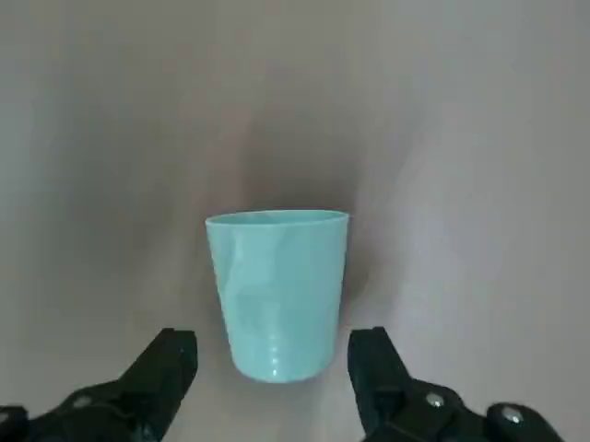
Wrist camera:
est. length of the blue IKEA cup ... 9.6 centimeters.
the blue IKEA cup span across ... 6.2 centimeters.
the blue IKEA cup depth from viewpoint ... 16.3 centimeters.
